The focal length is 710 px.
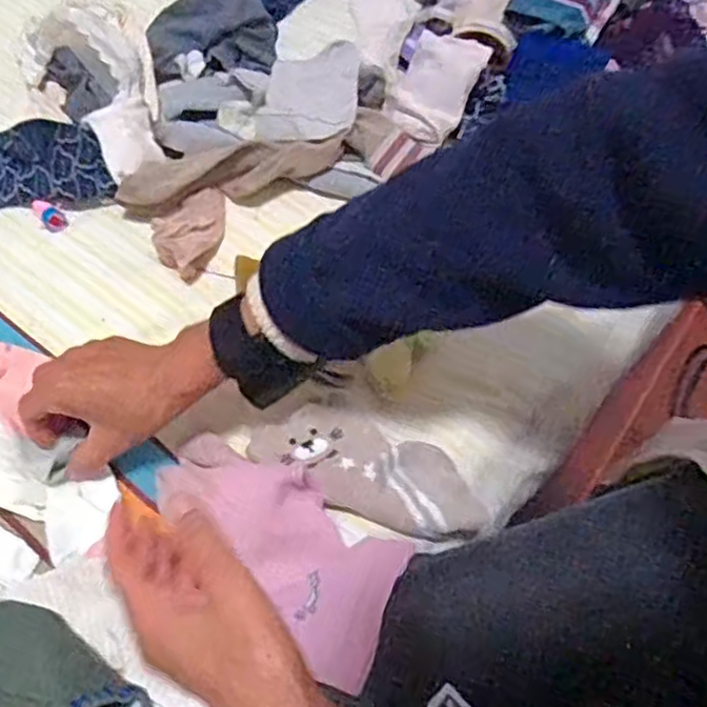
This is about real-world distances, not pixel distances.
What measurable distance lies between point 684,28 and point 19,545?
702mm

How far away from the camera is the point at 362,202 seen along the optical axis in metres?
0.388

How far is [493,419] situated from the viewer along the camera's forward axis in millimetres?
520

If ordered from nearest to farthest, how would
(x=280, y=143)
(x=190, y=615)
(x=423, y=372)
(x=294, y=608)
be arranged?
(x=190, y=615), (x=294, y=608), (x=423, y=372), (x=280, y=143)

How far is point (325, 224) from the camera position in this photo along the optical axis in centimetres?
39.6

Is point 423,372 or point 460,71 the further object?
point 460,71

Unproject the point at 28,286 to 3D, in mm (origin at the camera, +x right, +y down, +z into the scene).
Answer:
(-260, -53, 535)

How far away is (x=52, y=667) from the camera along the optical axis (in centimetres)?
39.4

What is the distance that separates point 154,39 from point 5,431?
1.321ft

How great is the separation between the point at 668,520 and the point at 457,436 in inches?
5.11

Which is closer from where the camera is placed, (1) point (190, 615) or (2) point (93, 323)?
(1) point (190, 615)

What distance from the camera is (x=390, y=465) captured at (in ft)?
1.507

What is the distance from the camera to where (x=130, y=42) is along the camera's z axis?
2.071 ft

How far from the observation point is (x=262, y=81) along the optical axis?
599 mm

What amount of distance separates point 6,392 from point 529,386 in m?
0.376

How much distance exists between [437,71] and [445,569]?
431 millimetres

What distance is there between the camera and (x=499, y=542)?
43.4 centimetres

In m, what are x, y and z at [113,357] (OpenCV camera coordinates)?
(-0.154, 0.002, 0.437)

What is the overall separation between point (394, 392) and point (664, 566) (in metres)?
0.191

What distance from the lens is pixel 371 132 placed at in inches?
23.57

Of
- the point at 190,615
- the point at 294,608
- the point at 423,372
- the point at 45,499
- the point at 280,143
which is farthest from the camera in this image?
the point at 280,143

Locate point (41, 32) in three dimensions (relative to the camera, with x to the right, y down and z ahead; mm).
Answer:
(-301, -312, 632)

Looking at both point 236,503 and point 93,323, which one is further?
point 93,323
